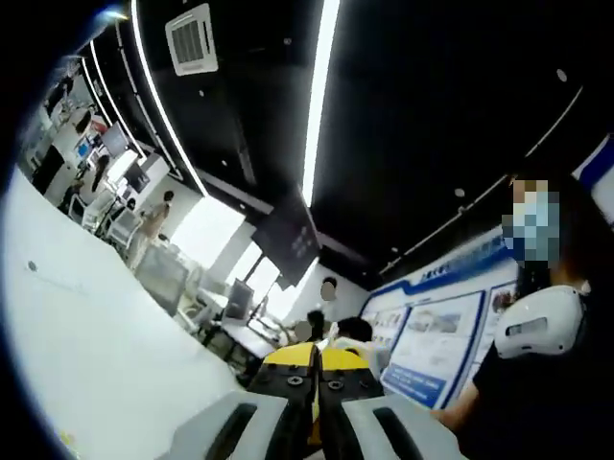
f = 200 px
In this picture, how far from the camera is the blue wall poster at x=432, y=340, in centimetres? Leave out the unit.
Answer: 159.4
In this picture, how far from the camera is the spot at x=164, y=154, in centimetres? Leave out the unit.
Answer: 408.3
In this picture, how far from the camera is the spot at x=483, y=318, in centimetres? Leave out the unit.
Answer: 110.7
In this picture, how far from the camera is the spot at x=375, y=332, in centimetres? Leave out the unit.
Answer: 302.9
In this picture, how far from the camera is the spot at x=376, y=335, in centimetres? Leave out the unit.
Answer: 292.6
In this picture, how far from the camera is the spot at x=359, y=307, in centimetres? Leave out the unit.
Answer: 453.4
